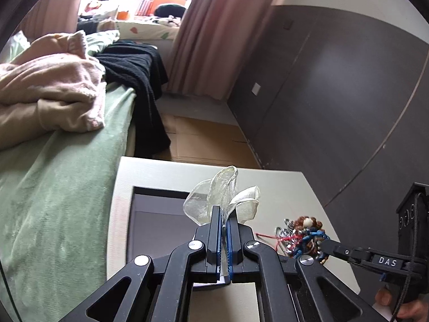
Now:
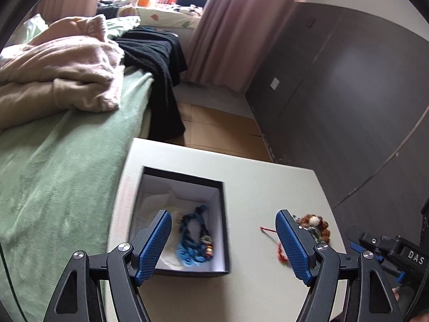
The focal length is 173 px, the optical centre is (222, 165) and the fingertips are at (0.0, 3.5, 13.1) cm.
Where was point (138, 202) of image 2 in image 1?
[131, 221]
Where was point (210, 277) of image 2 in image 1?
[210, 290]
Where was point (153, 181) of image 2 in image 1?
[144, 200]
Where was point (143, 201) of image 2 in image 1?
[137, 220]
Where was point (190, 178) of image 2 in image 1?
[180, 194]
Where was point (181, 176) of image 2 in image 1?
[171, 192]
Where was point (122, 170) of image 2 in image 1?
[112, 190]
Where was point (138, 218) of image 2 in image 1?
[133, 237]
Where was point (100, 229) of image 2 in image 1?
[97, 251]
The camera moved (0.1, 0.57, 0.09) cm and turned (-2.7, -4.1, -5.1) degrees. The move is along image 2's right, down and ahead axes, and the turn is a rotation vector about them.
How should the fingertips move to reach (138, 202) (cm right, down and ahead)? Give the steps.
Match in image 1: (131, 221)
Lens distortion: too large to triangulate
Estimated depth ~ 18.0 cm
Right of the camera ~ -9.7 cm
Down from the camera ~ 4.2 cm
From the fingertips = (right, down, depth) - fingertips = (-9.7, 4.2, 18.0) - (0.0, 3.5, 13.1) = (-9.7, 0.7, 4.9) cm
If I closed now, would that point be between the fingertips? no
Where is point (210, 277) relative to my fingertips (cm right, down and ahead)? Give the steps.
Match in image 1: (210, 290)
Lens distortion: too large to triangulate
Estimated depth ~ 17.2 cm
Right of the camera ~ -1.4 cm
Down from the camera ~ 13.0 cm
From the fingertips = (right, down, depth) - fingertips = (-1.4, 13.0, 17.2) - (0.0, 3.5, 13.1) = (-1.4, 9.5, 4.1) cm
If I closed now, would that point be between the fingertips? no
